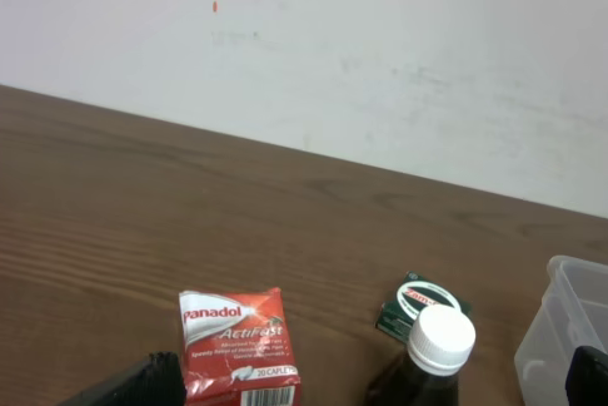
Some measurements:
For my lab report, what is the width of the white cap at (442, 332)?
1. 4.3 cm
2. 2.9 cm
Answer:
2. 2.9 cm
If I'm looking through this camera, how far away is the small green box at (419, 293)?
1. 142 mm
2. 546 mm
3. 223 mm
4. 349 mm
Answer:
4. 349 mm
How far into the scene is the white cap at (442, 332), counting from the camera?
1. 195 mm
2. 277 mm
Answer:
1. 195 mm
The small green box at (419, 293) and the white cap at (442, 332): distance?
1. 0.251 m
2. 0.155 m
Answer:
2. 0.155 m
